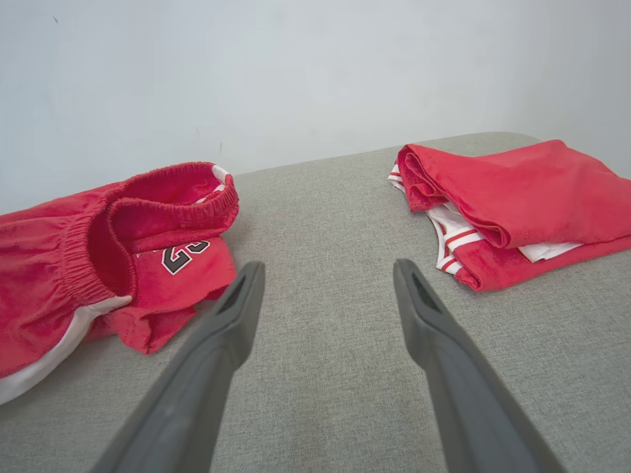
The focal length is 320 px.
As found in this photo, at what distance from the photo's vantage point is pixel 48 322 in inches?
7.98

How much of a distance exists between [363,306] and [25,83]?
2.274 ft

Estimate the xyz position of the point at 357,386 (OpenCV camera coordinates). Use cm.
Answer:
(2.4, 8.7, 18.4)

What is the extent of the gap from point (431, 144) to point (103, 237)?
0.411 meters

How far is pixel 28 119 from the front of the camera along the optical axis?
0.588m

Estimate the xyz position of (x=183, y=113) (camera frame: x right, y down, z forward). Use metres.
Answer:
(-0.238, -0.221, 0.594)

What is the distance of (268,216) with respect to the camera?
334mm

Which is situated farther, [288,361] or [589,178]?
[589,178]

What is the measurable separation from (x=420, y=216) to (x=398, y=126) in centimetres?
39.1

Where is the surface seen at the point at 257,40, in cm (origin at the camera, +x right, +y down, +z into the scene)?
(-9.6, -32.4, 53.4)

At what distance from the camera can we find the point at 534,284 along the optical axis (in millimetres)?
214

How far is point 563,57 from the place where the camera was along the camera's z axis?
1.834ft

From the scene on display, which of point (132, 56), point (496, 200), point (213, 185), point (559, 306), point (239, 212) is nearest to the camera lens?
point (559, 306)

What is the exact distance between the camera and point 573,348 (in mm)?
177

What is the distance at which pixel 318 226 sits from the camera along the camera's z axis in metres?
0.305

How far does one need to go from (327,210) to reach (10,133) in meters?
0.649

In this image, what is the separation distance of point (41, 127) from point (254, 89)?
1.284ft

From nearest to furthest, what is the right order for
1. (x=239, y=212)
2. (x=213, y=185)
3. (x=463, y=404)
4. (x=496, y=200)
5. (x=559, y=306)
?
1. (x=463, y=404)
2. (x=559, y=306)
3. (x=496, y=200)
4. (x=213, y=185)
5. (x=239, y=212)

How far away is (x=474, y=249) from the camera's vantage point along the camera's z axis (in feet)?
0.731

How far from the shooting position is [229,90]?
57.6 centimetres

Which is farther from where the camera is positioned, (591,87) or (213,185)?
(591,87)

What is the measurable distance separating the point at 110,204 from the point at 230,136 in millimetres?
423
